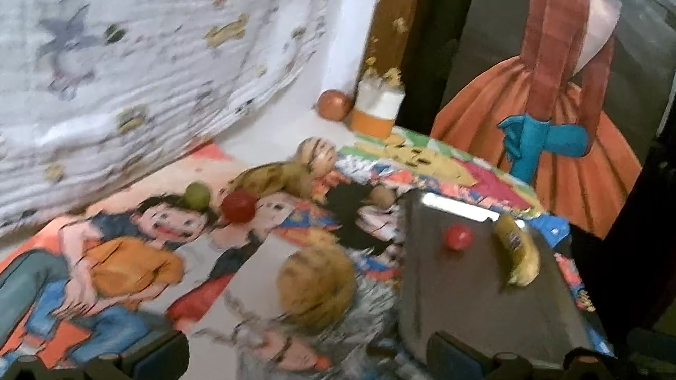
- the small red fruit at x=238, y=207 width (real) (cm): 3
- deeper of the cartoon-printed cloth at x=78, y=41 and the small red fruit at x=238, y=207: small red fruit
